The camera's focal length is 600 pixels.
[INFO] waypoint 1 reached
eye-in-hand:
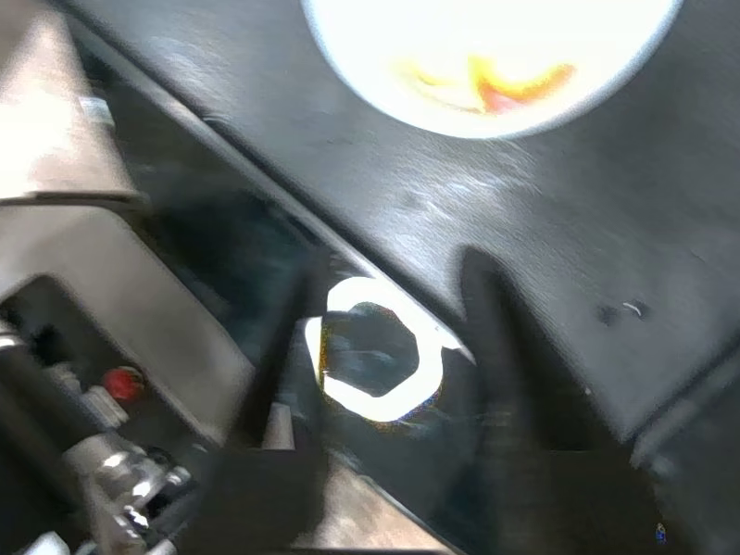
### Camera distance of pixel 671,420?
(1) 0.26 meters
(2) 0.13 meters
1

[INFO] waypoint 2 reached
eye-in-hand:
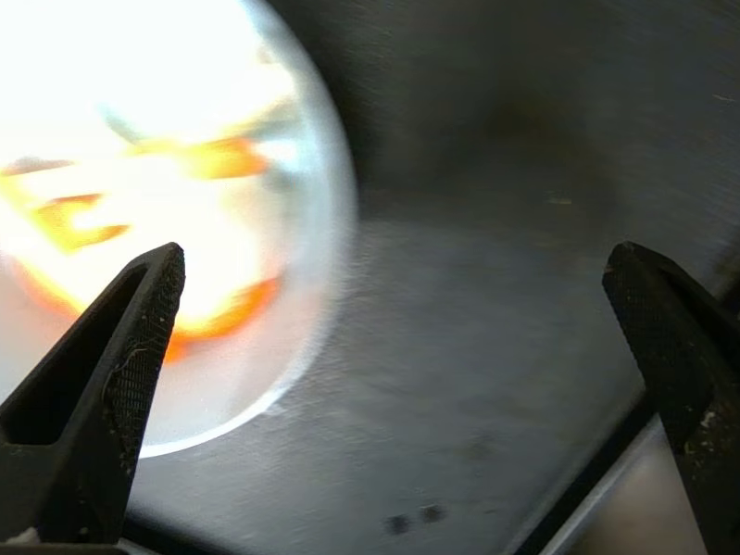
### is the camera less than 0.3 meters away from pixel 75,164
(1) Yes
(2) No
1

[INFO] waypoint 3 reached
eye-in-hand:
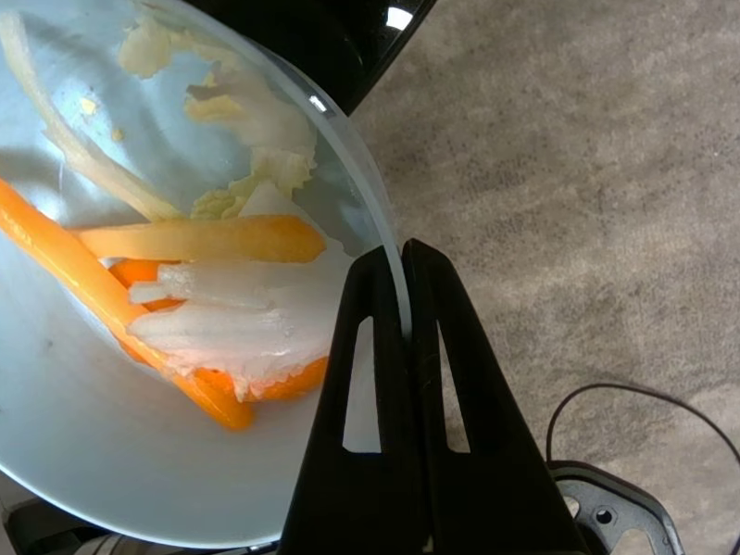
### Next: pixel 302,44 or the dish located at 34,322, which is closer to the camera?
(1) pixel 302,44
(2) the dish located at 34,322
2

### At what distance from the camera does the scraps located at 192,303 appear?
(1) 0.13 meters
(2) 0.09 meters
1

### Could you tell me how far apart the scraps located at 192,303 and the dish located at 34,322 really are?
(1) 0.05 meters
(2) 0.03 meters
1

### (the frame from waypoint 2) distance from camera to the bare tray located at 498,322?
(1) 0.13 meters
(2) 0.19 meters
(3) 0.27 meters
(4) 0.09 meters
2

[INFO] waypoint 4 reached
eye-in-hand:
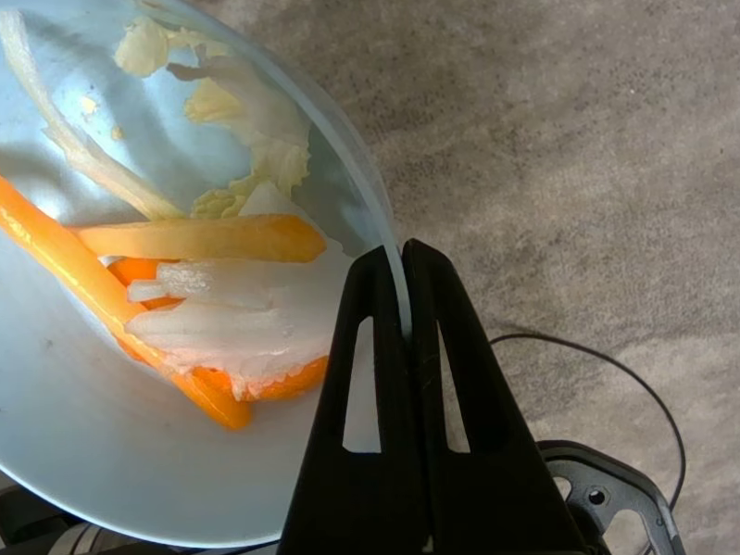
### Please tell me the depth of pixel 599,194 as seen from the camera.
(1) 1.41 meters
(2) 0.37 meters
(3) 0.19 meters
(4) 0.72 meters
4

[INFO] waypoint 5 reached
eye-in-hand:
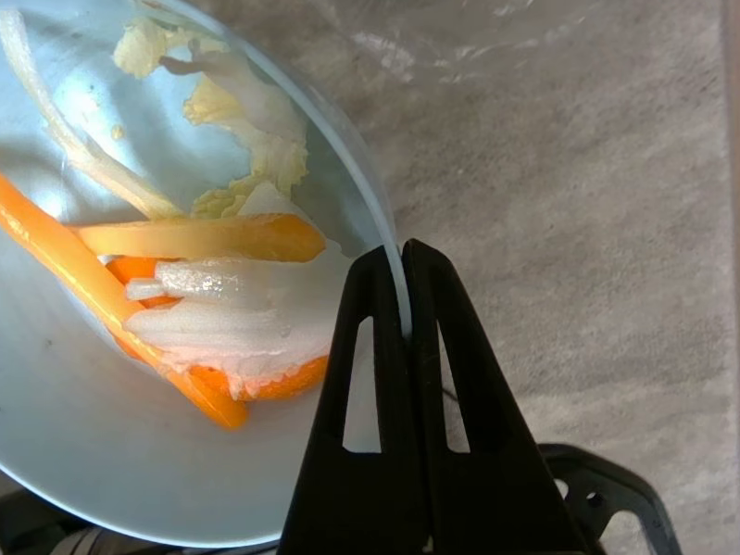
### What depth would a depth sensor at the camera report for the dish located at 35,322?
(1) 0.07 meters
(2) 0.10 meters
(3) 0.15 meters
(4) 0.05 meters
3

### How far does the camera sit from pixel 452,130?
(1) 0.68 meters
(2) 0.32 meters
1

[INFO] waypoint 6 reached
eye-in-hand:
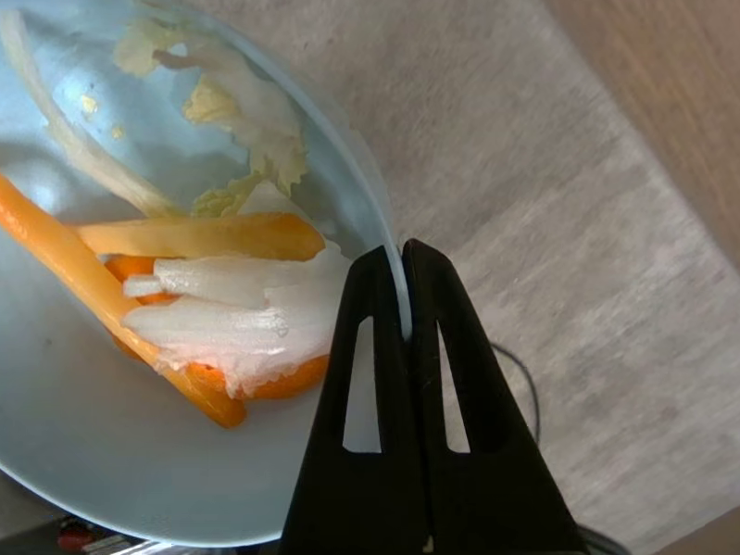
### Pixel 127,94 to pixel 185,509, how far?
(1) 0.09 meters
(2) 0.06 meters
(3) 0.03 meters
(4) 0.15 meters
1

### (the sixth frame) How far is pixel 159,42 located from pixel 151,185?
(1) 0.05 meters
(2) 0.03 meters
2

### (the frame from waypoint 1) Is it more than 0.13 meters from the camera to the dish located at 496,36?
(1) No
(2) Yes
2

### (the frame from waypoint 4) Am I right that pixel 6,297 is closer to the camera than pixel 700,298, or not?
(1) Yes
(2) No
1

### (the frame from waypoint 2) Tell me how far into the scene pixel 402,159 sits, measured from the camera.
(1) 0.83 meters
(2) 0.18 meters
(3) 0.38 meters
2

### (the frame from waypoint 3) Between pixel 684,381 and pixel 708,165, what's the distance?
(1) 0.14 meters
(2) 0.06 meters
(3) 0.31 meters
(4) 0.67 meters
3

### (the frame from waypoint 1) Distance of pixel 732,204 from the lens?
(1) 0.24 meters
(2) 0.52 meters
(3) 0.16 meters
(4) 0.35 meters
1

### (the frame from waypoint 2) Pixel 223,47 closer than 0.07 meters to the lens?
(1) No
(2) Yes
1

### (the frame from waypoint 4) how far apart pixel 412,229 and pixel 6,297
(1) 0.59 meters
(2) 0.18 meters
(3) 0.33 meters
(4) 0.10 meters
1

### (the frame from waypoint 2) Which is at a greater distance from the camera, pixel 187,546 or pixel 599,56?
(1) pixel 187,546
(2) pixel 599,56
1

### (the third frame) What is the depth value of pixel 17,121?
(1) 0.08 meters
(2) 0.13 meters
2

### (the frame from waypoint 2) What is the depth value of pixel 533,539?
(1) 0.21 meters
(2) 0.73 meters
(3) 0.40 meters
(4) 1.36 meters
1

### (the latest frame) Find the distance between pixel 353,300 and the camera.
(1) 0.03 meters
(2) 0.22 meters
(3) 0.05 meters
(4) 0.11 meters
4

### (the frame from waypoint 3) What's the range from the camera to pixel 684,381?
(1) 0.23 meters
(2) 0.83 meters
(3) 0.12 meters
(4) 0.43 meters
2

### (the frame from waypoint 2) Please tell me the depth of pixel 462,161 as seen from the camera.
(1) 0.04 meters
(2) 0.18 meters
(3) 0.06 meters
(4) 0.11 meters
2

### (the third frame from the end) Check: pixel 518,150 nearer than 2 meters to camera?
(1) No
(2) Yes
2

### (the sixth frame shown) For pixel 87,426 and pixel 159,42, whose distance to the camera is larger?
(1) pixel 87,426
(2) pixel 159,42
1

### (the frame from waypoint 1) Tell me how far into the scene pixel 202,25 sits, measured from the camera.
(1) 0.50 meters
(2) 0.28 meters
2

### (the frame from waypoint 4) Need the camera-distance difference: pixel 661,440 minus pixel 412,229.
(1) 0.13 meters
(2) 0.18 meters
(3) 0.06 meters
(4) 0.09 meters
2

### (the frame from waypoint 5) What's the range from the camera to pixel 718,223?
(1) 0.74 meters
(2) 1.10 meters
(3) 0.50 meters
1

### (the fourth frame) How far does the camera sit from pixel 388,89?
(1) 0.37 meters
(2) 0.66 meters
2

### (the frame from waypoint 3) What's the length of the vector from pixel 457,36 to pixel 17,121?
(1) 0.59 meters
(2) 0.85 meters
1

